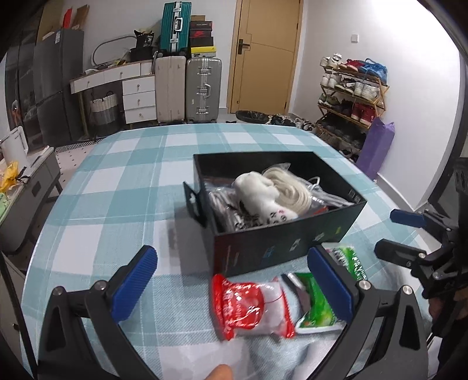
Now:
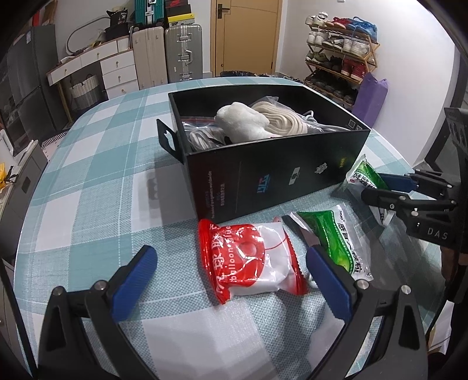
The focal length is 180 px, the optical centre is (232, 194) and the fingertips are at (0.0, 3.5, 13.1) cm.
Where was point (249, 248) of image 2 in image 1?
[252, 301]
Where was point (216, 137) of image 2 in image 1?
[233, 202]
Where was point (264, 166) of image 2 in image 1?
[271, 239]
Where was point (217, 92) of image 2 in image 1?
[237, 156]
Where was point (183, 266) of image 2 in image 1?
[197, 308]
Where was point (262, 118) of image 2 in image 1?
[274, 191]
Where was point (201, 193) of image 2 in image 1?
[220, 258]
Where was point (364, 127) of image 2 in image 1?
[361, 198]
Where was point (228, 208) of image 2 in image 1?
[238, 267]
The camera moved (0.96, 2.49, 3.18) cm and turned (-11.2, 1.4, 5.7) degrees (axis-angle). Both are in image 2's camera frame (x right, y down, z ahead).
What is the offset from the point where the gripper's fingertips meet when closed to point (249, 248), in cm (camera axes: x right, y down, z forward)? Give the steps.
In image 1: (252, 301)
Lens distortion: too large to triangulate
Estimated depth: about 11.0 cm
Right of the camera = (x - centre x) * depth / focal length = (249 - 232) * 11.0 / 180 = 1.0 cm
Down from the camera = (y - centre y) * depth / focal length = (248 - 194) * 11.0 / 180 = 3.3 cm
Offset = (right, down, depth) - fingertips = (1.0, 3.3, 11.0) - (0.0, 3.5, 13.1) = (1.0, -0.2, -2.1) cm
Would the fingertips close on that exact spot? yes
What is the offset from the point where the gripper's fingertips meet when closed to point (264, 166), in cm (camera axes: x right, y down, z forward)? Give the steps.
In image 1: (271, 239)
Lens distortion: too large to triangulate
Estimated depth: about 11.4 cm
Right of the camera = (x - centre x) * depth / focal length = (264 - 232) * 11.4 / 180 = 2.0 cm
Down from the camera = (y - centre y) * depth / focal length = (166 - 194) * 11.4 / 180 = -1.8 cm
Offset = (right, down, depth) - fingertips = (2.0, -1.8, 11.4) - (0.0, 3.5, 13.1) = (2.0, -5.3, -1.7) cm
Would the fingertips close on that exact spot? no
